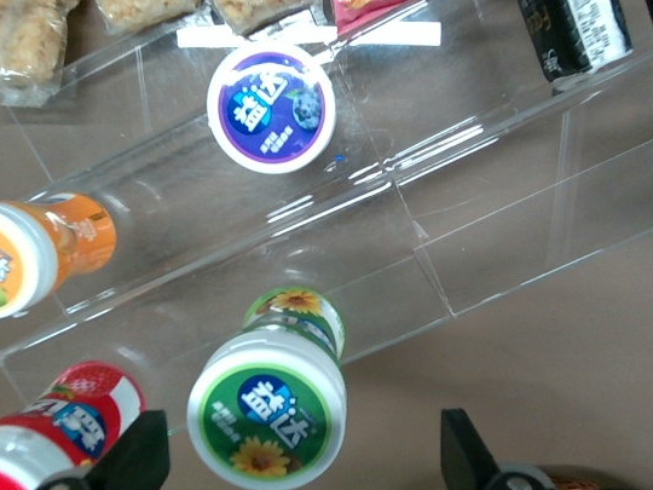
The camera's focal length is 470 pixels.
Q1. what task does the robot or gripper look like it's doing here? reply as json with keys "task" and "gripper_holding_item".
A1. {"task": "probably picking or placing small containers on a clear display rack", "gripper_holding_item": false}

Q2. Tell me which of the red canister @ x=48, y=441 and the green gum @ x=270, y=404 is more distant from the lens. Tell me briefly.
A2. Farther: the red canister

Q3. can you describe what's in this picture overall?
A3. it's a view from above of a clear plastic stepped rack with small round-lidded containers on it, in purple, orange, red and green. some clear-wrapped snacks sit along the top edge along with a dark package at the top right. two black gripper fingers poke in at the bottom.

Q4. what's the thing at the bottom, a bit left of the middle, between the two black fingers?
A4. a green and white container with a sunflower on its lid

